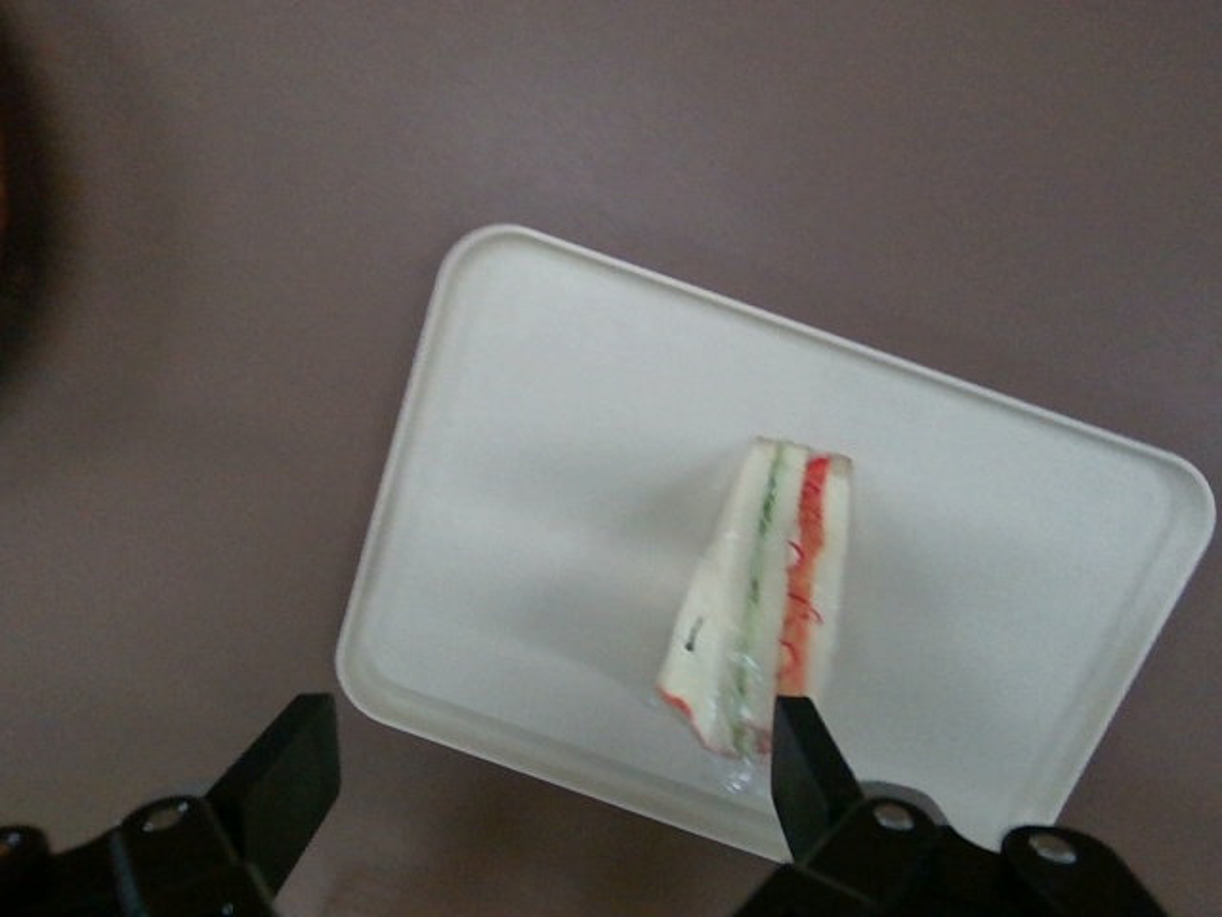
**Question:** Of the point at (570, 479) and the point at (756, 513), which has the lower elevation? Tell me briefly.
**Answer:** The one that's lower is the point at (570, 479).

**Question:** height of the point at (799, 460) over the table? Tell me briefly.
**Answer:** Measured up from the table, the point at (799, 460) is at 1.7 cm.

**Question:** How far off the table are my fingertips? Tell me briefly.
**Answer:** The fingertips are 20.7 cm off the table.

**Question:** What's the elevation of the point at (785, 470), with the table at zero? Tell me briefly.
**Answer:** Measured up from the table, the point at (785, 470) is at 2.2 cm.

